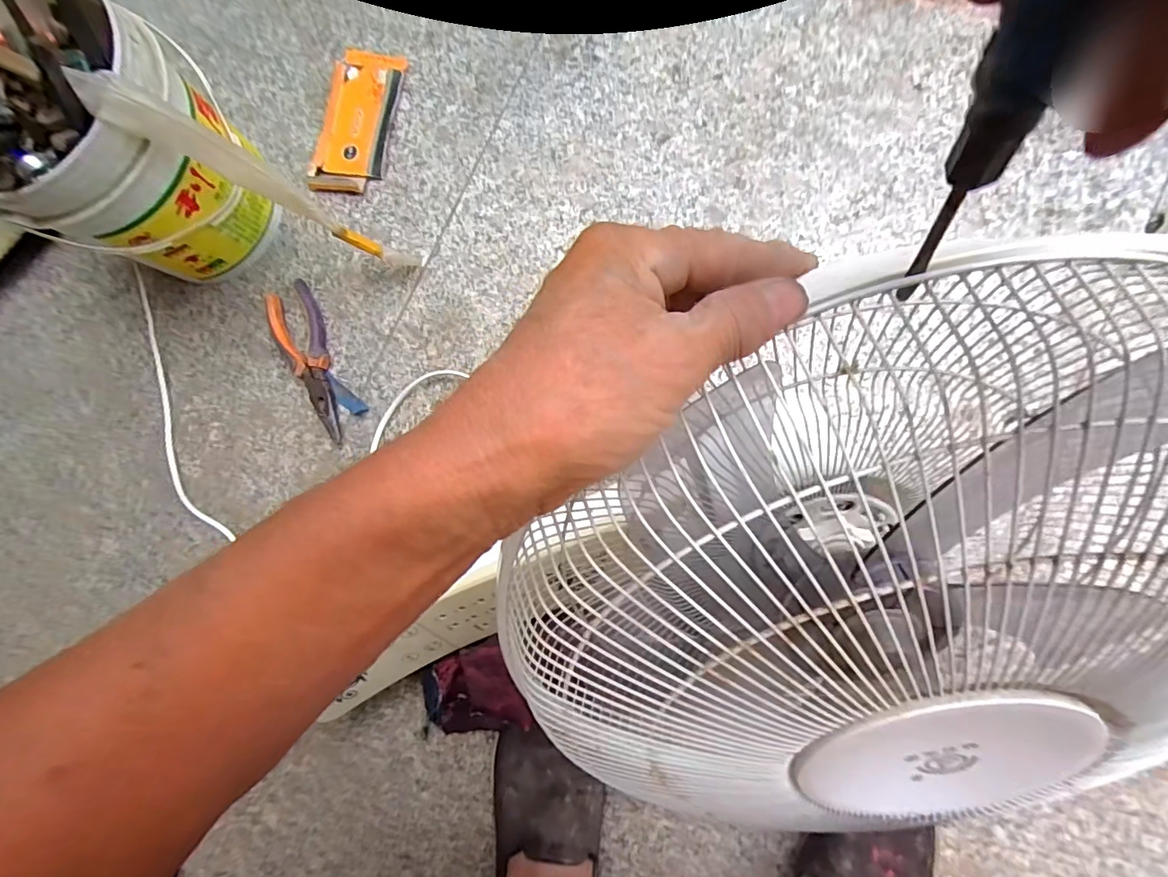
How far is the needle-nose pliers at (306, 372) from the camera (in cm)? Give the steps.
Edges: (276, 293), (338, 447)
Actual size across the view ≈ 17.9 cm
Size in pixels = √((338 - 276)² + (447 - 293)²) = 166 px
Focal length ≈ 500 px
Distance = focal length · actual size / size in pixels = 500 · 17.9 / 166 = 53.9 cm
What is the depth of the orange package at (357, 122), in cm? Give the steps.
Edges: (373, 52), (338, 192)
Actual size across the view ≈ 16.2 cm
Size in pixels = √((373 - 338)² + (192 - 52)²) = 144 px
Distance = focal length · actual size / size in pixels = 500 · 16.2 / 144 = 56.2 cm
